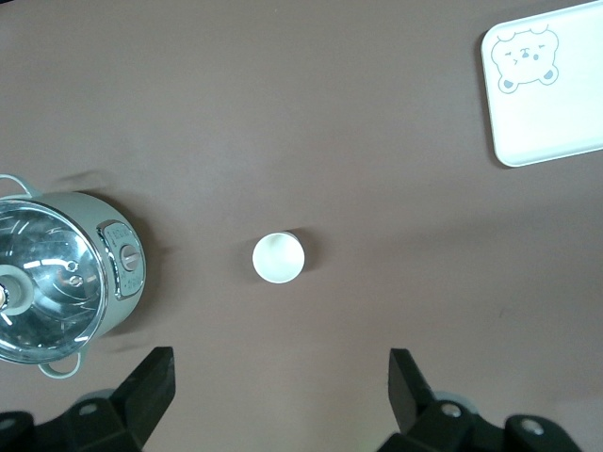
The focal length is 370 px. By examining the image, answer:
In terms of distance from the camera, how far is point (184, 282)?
2.105ft

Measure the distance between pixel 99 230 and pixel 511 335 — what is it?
691 mm

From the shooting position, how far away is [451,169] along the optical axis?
59.8cm

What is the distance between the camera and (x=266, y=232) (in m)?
0.624

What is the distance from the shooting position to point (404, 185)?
604mm

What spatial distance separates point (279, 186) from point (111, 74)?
330 millimetres

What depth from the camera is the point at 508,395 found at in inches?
25.60

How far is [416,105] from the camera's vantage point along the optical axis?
1.921 ft

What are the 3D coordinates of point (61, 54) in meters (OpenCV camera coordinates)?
(-0.397, -0.288, 0.592)

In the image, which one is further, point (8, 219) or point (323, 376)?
point (323, 376)

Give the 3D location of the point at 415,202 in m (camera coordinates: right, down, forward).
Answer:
(0.186, -0.045, 0.608)

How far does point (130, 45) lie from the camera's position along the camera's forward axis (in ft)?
1.923

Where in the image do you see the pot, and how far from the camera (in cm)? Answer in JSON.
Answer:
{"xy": [57, 282], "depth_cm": 57.2}

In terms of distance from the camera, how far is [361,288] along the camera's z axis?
24.88 inches

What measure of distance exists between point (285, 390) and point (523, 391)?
426 millimetres

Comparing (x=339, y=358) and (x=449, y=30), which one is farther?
(x=339, y=358)

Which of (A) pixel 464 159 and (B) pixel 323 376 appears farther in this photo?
(B) pixel 323 376

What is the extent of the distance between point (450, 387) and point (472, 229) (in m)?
0.288
